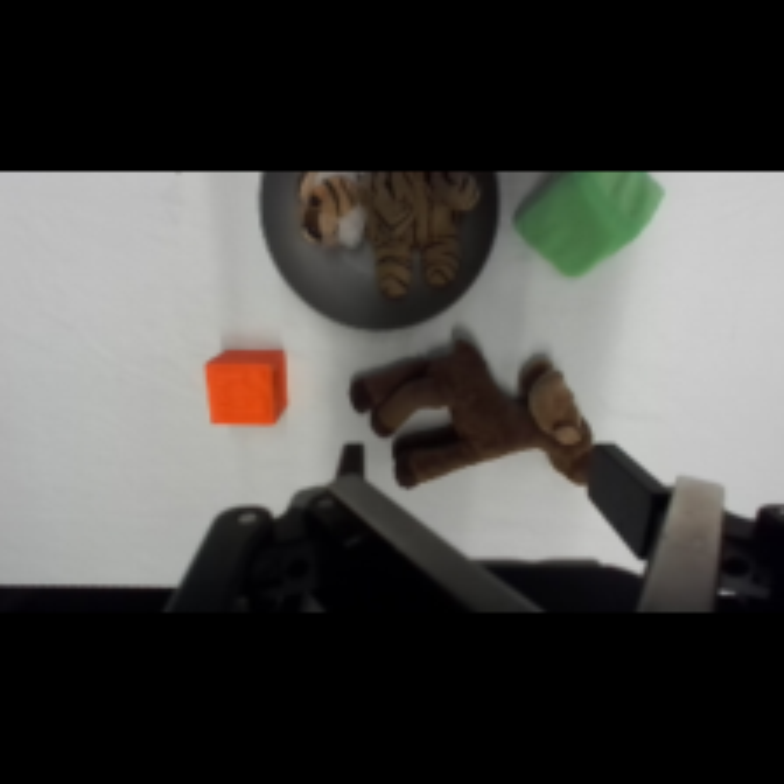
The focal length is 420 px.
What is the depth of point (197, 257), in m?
0.372
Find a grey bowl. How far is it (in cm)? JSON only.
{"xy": [341, 285], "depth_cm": 35.8}
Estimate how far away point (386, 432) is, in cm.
39.7
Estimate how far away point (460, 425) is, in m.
0.377
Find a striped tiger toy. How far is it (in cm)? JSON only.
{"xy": [404, 215], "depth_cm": 28.9}
